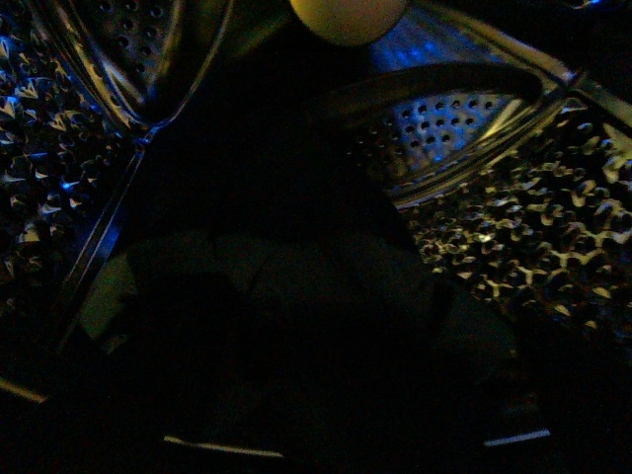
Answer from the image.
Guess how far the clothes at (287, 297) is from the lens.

approximately 219 millimetres

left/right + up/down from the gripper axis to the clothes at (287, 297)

left by 25 millimetres, then down by 69 millimetres

